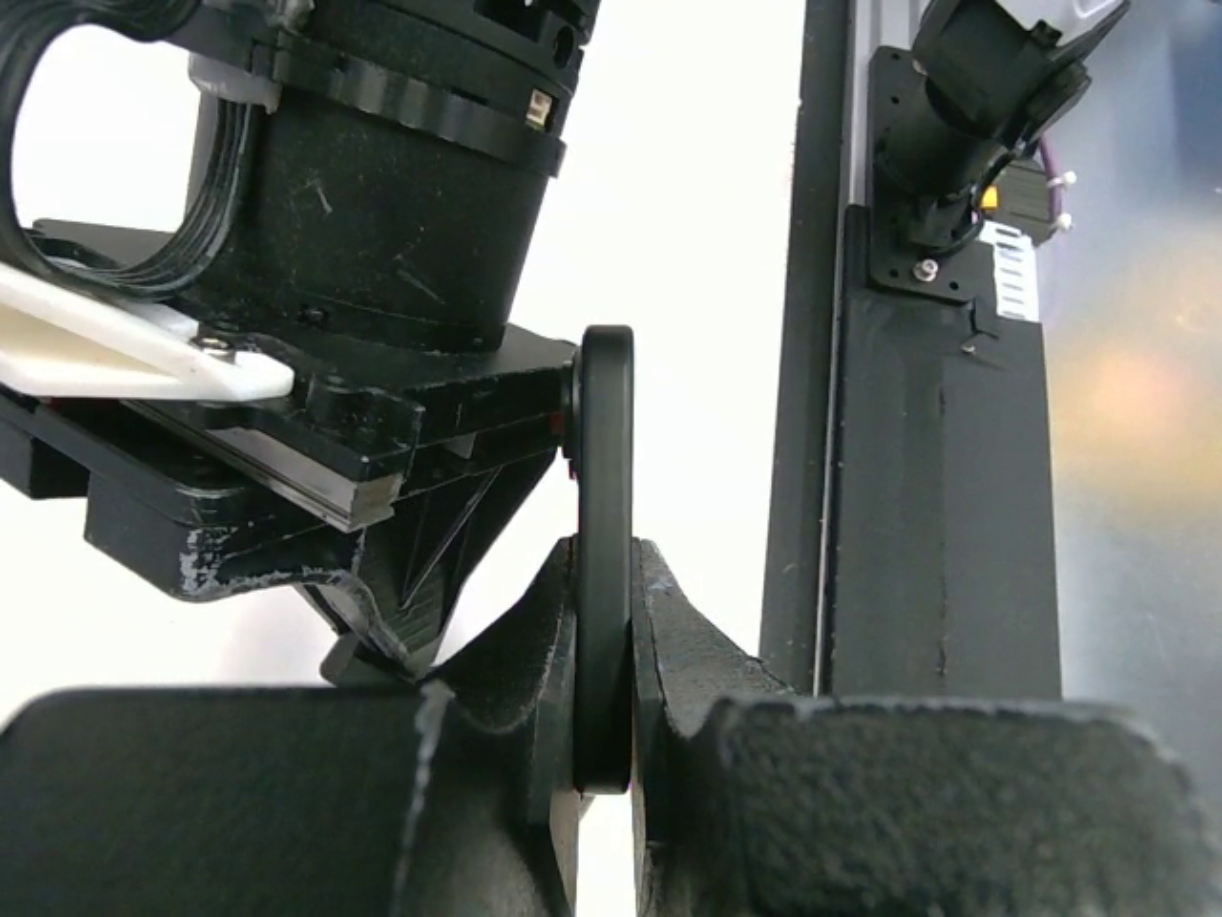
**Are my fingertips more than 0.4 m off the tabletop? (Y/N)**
N.

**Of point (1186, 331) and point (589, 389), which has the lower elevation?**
point (1186, 331)

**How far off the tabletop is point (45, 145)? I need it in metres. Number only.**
0.00

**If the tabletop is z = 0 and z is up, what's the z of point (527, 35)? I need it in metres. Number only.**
0.29

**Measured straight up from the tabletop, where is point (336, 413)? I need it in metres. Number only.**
0.29

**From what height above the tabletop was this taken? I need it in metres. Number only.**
0.38

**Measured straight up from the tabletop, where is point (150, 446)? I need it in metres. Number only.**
0.28

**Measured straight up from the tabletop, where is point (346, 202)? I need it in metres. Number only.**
0.28

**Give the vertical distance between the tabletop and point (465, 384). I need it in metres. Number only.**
0.27

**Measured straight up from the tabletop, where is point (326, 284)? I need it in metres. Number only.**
0.28

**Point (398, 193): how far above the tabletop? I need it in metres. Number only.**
0.28

